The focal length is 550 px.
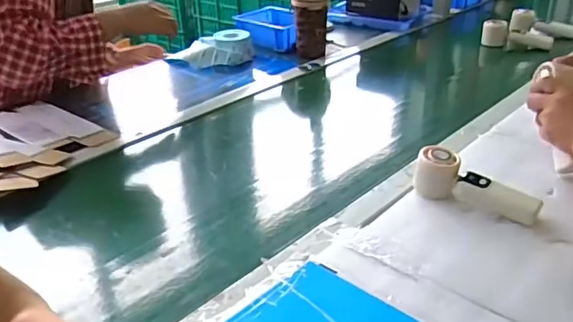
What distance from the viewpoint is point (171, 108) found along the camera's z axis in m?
1.50

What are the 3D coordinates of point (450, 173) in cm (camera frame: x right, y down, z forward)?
(22.1, 1.6, 73.9)

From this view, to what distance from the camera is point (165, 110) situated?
150.4 cm

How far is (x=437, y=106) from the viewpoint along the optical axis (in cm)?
190.0

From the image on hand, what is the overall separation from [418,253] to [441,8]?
1.30m

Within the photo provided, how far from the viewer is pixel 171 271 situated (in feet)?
2.19

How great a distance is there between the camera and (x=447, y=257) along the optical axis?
0.65 m

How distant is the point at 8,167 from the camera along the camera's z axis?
0.84 metres

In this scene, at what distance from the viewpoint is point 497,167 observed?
2.726ft

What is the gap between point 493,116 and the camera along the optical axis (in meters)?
1.01

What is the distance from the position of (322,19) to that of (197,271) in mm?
861

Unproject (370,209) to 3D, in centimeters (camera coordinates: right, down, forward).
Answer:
(11.4, 6.6, 73.9)

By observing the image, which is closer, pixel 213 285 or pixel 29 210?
pixel 213 285

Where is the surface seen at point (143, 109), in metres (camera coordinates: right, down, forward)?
(-0.385, -0.140, 1.479)

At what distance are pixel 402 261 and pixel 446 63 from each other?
140.4 cm

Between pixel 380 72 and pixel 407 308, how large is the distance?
3.977ft

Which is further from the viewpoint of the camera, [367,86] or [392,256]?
[367,86]

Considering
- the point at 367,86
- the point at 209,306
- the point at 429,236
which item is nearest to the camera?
the point at 209,306

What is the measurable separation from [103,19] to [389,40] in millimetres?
825

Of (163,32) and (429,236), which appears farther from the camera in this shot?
(163,32)

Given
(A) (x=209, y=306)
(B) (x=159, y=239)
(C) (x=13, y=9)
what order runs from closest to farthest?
(A) (x=209, y=306) → (C) (x=13, y=9) → (B) (x=159, y=239)

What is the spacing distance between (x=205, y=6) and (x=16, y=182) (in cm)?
160.1

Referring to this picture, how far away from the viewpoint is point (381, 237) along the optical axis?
26.03 inches
